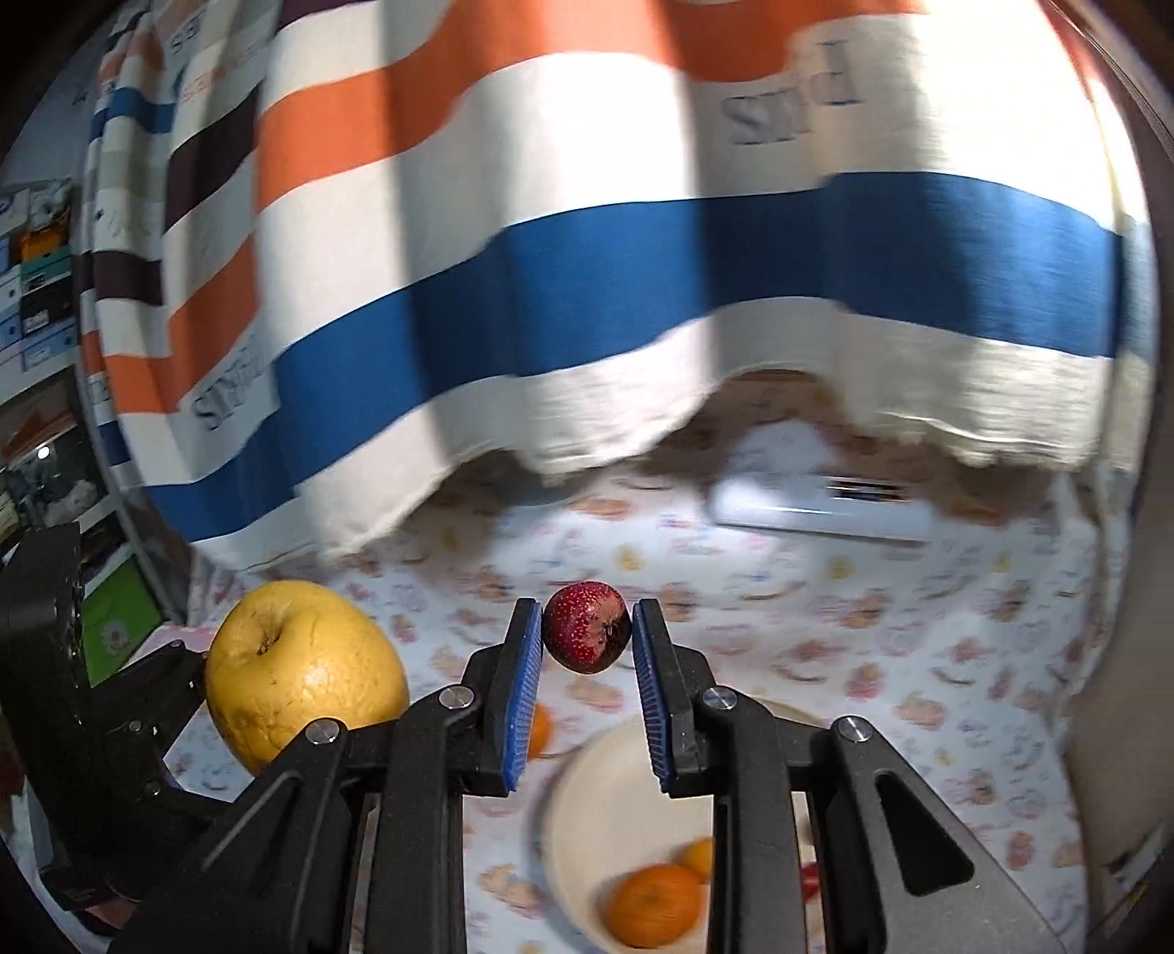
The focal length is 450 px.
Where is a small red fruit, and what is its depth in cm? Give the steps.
Location: (588, 626)
Endpoints: (587, 581), (587, 674)
Apparent size = 674 - 581 = 93 px
True size ~ 2.6 cm
Distance from the camera = focal length * true size / apparent size = 450 * 2.6 / 93 = 12.6 cm
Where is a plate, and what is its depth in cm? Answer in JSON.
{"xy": [588, 808], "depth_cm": 22.7}
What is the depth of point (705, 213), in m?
0.202
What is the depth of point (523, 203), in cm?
15.1
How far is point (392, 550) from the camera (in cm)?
34.6
